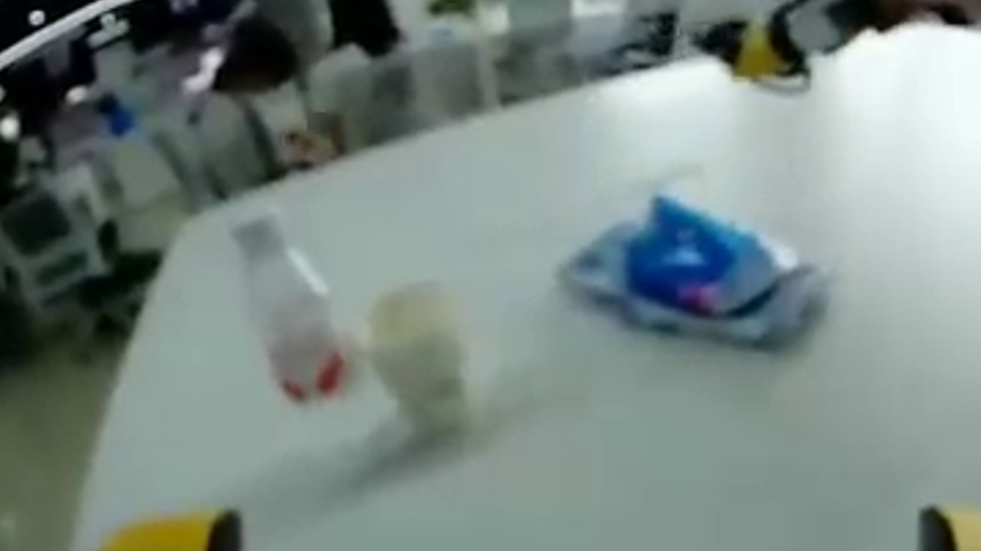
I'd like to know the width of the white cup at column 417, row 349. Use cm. 5.3 cm
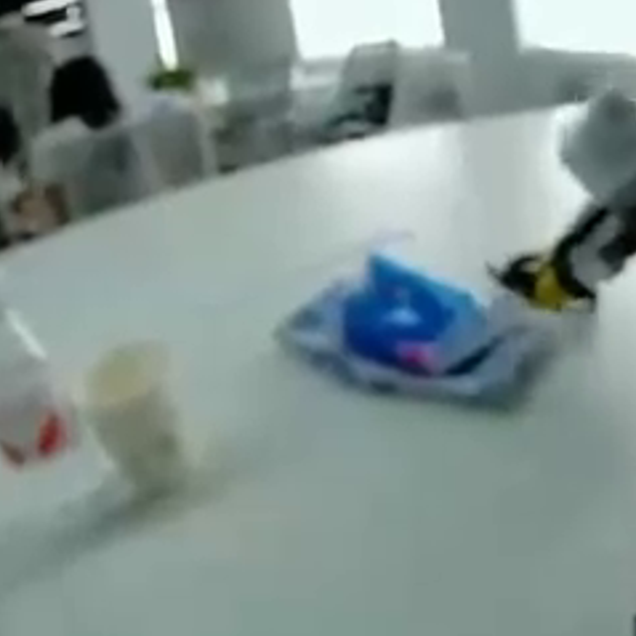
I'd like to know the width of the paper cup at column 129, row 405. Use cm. 5.0 cm
